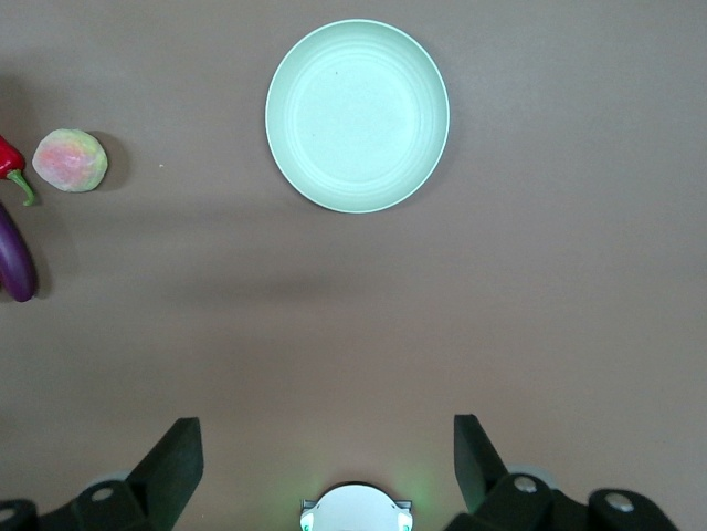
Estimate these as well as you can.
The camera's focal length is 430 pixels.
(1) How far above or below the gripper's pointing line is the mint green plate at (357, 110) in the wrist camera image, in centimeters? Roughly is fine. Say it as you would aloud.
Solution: up twenty-one centimetres
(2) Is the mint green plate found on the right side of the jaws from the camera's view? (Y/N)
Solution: Y
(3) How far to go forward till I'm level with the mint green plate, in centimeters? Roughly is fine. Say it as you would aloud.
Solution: thirty-nine centimetres
